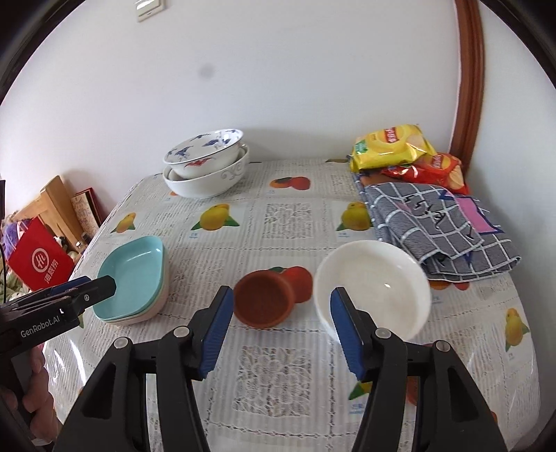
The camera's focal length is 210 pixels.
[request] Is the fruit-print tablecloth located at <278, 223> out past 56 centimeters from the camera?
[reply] no
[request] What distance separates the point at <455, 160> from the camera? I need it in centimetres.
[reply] 32 centimeters
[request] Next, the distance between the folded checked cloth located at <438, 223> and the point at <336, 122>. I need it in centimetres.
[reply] 33 centimeters
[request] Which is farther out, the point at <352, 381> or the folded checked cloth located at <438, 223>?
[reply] the folded checked cloth located at <438, 223>
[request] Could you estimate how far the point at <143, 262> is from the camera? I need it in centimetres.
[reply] 29 centimeters
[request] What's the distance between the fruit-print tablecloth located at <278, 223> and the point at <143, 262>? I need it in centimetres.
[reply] 23 centimeters
